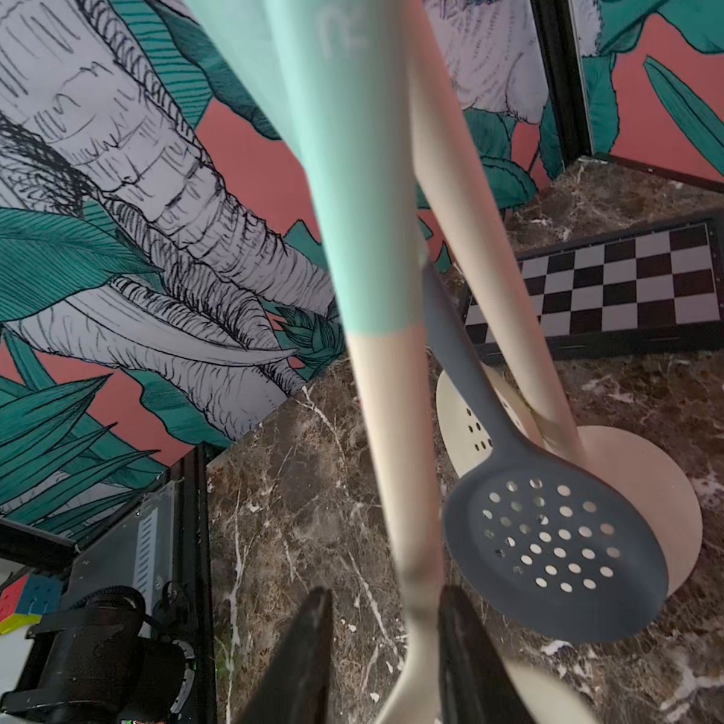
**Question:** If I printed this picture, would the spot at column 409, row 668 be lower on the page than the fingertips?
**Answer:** yes

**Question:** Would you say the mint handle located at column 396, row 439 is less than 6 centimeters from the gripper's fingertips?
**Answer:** yes

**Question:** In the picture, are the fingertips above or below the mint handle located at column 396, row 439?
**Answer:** below

